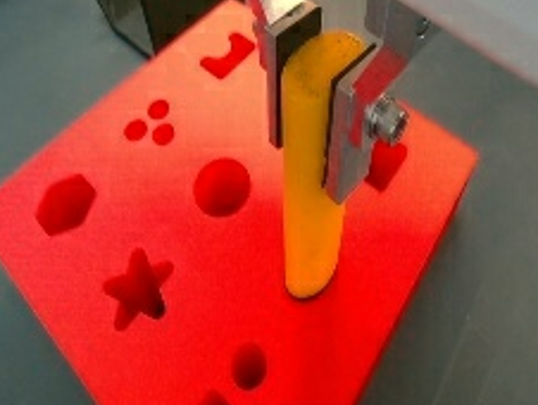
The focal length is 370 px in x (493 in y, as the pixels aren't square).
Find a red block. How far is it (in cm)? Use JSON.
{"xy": [160, 289], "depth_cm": 20.1}
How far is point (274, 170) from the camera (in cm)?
23.8
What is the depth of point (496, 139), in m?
0.318
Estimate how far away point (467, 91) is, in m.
0.345
